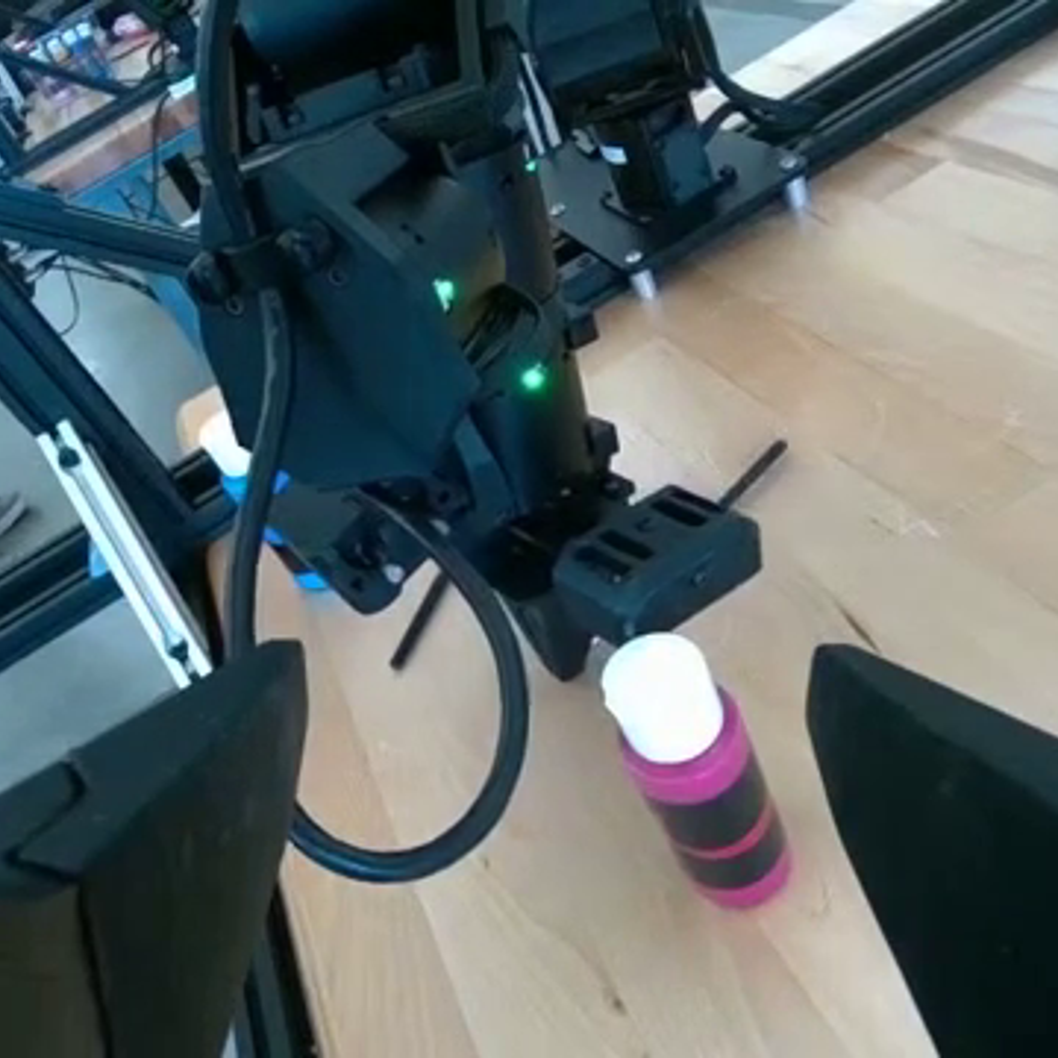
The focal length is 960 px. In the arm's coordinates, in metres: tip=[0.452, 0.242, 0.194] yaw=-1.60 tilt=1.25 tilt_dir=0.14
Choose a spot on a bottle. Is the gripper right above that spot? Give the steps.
Bottle: at (695, 771)
Spot straight below the gripper: below the image
Offset right in the image ≈ -0.013 m
Offset up in the image ≈ 0.074 m
Image right, in the arm's axes = (cos(yaw), sin(yaw)) = (cos(-1.60), sin(-1.60)) = (-0.029, -1.000)
Image up, in the arm's axes = (-sin(yaw), cos(yaw)) = (1.000, -0.029)
Move = offset right * image right + offset up * image up = -0.013 * (-0.029, -1.000) + 0.074 * (1.000, -0.029) = (0.074, 0.011) m
Target = tip + move = (0.452, 0.242) + (0.074, 0.011) = (0.526, 0.253) m
Length of the move = sqrt(0.074^2 + 0.011^2) = 0.075 m
Lined up (within 0.02 m)? 0.075 >= 0.02, so no
